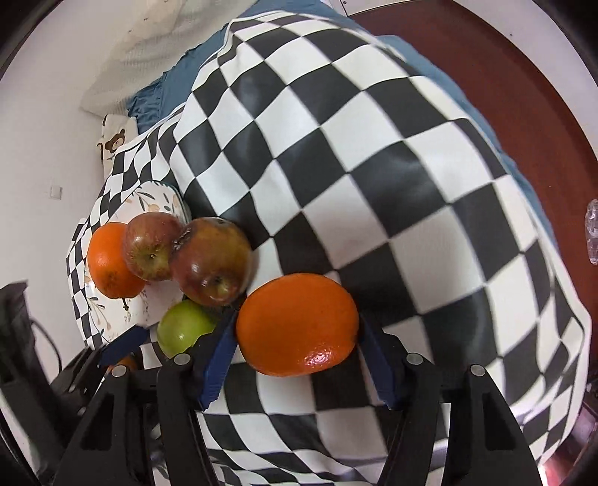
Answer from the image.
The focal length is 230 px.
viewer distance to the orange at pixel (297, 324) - 4 inches.
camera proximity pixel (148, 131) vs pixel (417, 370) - Pixel (417, 370).
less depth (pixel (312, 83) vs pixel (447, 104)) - Pixel (447, 104).
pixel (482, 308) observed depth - 3 inches.
